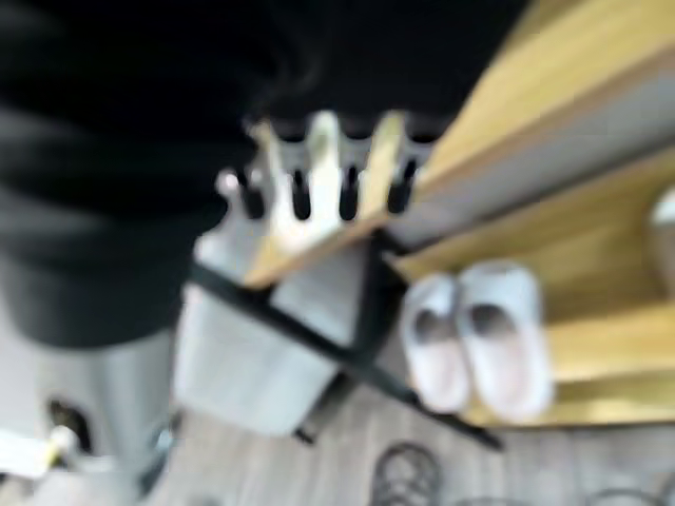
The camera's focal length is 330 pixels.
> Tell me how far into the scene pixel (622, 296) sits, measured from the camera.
41.4 centimeters
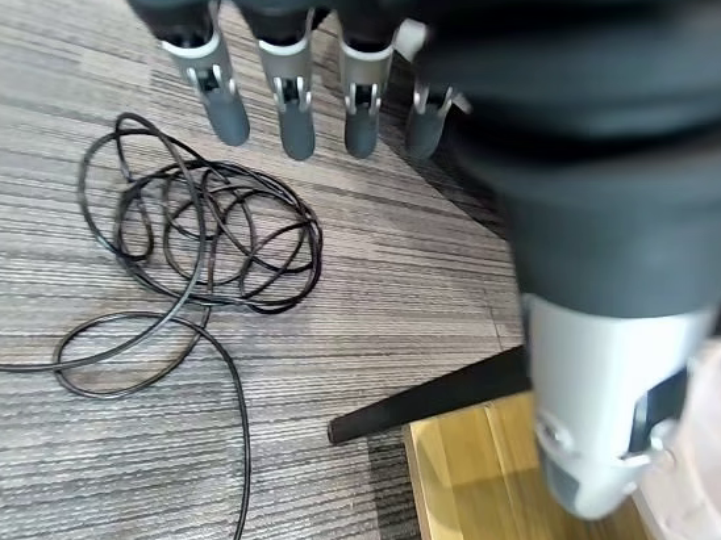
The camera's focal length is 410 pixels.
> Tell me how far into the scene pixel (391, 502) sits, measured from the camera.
39.9 centimeters
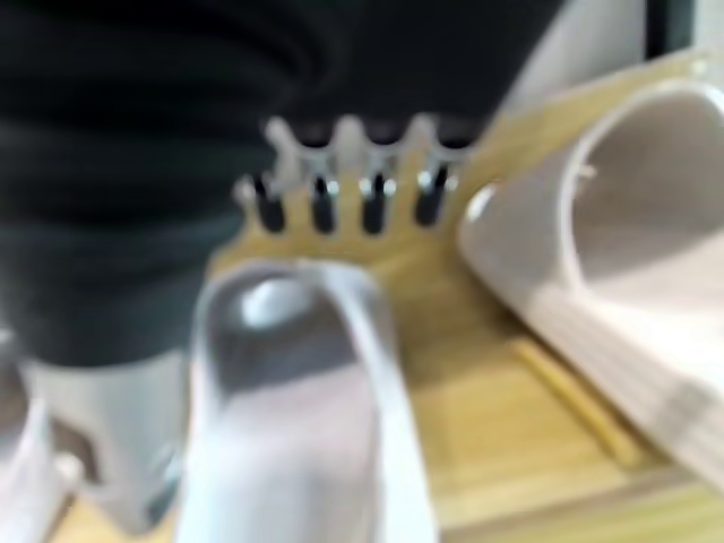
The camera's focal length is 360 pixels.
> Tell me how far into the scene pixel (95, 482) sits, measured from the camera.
8.7 centimeters
